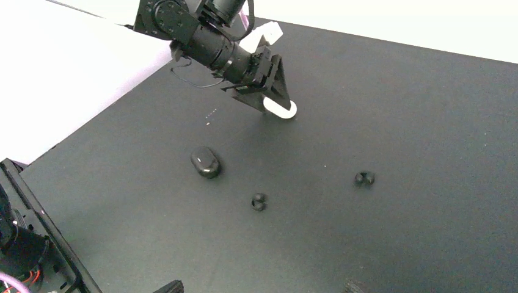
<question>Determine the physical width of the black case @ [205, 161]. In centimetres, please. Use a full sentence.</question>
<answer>Width-wise, the black case @ [205, 161] comes in at 3.9 centimetres.</answer>
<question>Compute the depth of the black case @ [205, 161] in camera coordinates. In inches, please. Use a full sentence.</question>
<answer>The black case @ [205, 161] has a depth from the camera of 17.4 inches.</answer>
